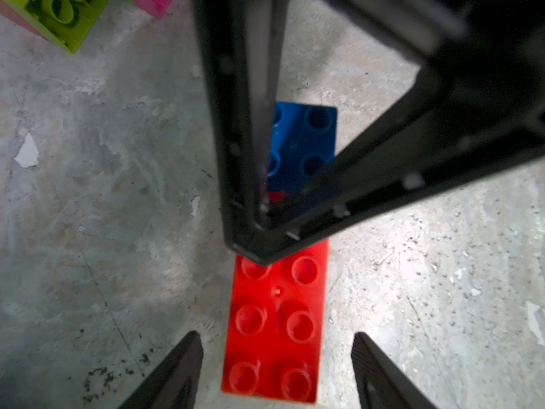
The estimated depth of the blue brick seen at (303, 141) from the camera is 0.080 m.
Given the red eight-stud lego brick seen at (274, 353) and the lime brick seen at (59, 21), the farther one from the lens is the lime brick.
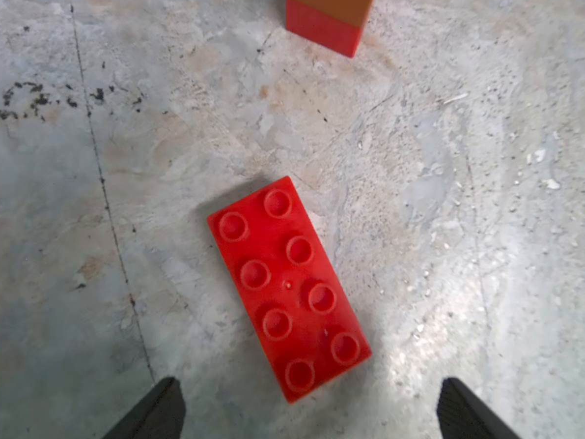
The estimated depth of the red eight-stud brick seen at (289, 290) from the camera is 0.113 m.
